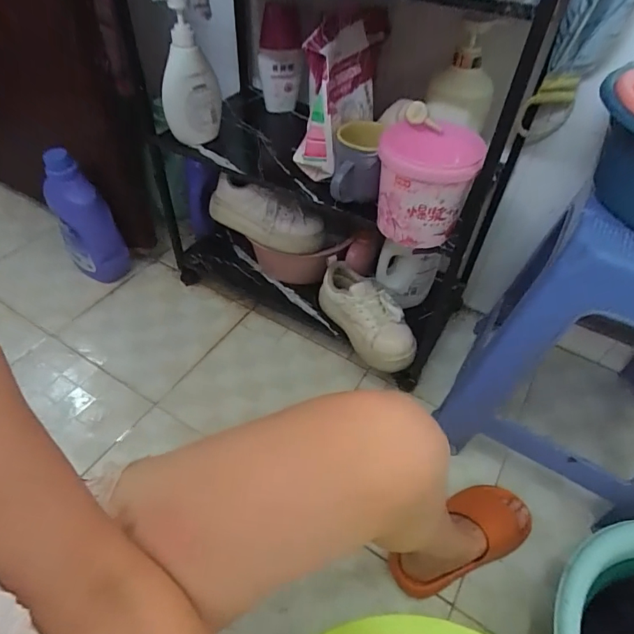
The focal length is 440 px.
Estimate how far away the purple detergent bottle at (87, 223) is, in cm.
96.8
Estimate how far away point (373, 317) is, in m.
0.811
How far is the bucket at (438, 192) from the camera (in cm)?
62.3
